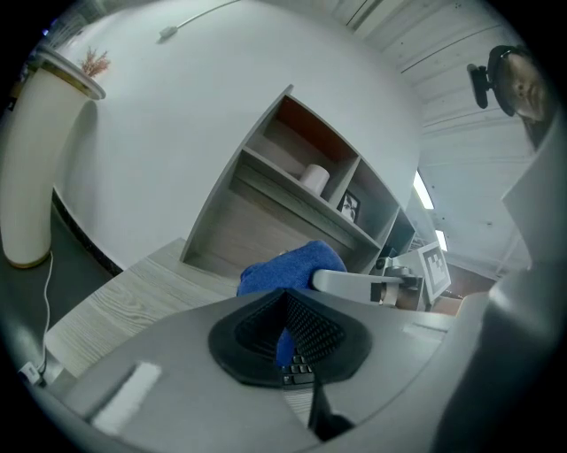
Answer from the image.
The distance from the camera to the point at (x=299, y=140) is 0.46 meters.
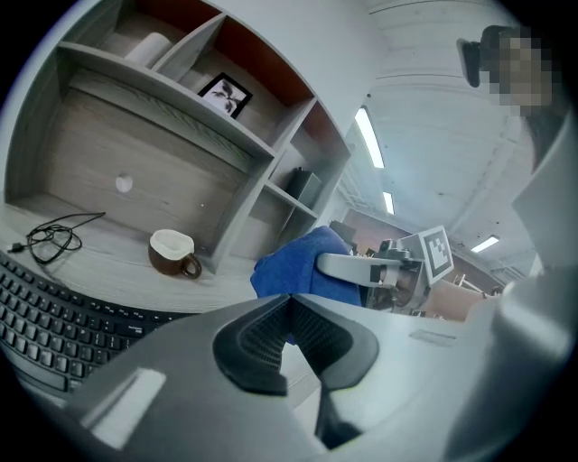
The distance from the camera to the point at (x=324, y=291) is 0.15 meters.
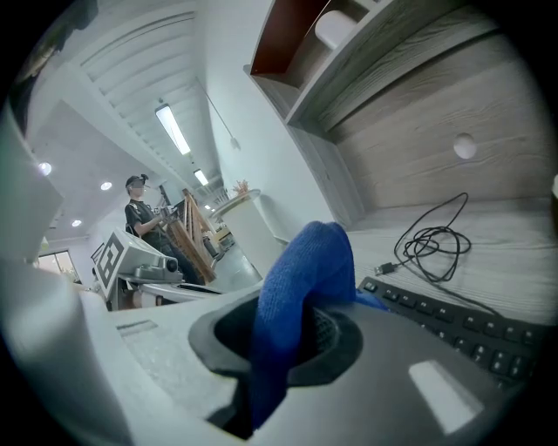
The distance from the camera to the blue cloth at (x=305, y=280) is 0.08 meters.
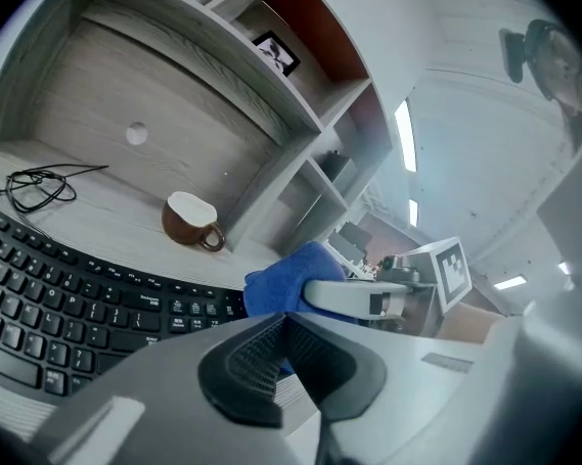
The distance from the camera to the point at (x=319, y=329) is 0.08 meters.
